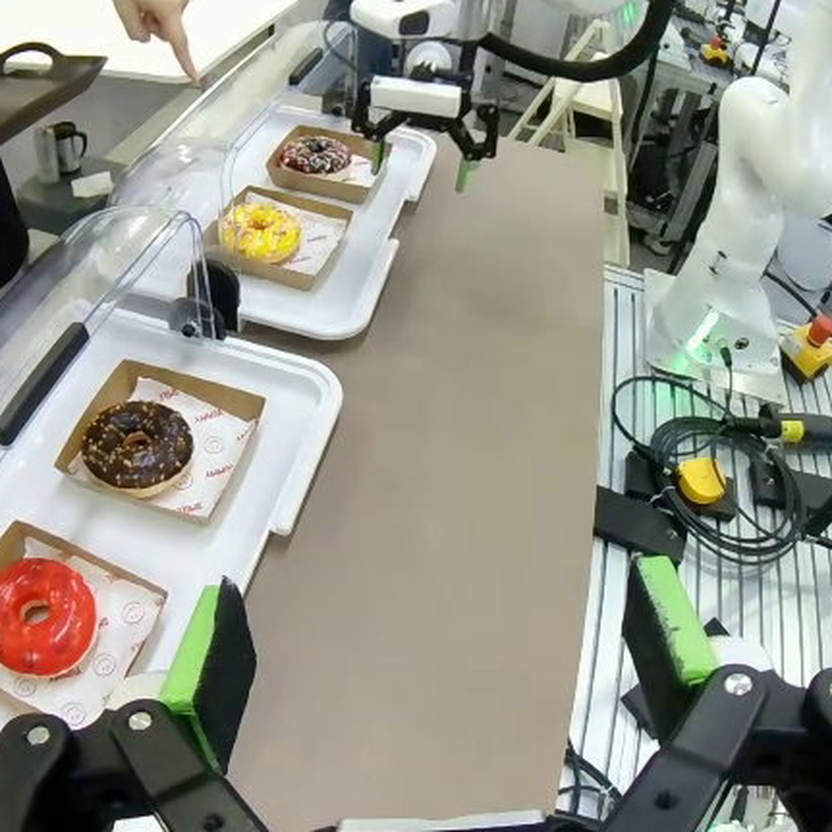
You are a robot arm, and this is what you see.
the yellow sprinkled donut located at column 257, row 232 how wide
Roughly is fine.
~9 cm
